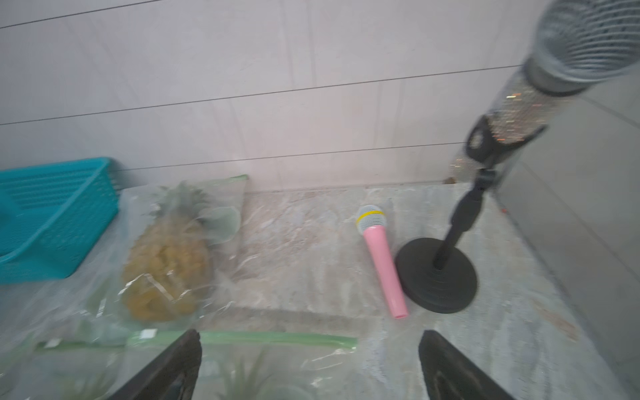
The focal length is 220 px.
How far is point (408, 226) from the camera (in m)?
0.418
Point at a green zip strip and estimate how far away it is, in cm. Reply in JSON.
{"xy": [350, 342], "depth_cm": 30.1}
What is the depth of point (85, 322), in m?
0.368
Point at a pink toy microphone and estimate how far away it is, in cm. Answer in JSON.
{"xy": [372, 221], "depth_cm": 38.0}
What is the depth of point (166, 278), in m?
0.289
